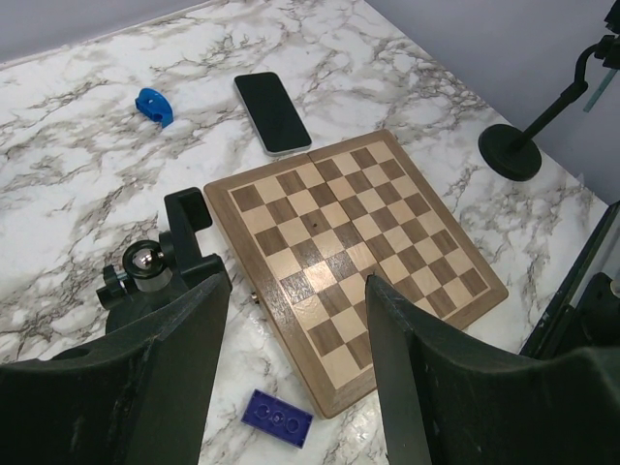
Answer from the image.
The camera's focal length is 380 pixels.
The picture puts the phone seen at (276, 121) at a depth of 539 millimetres.
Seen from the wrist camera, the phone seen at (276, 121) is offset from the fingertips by 45 millimetres to the left.
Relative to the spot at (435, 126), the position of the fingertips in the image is lower.
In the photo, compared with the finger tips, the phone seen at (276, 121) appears higher.
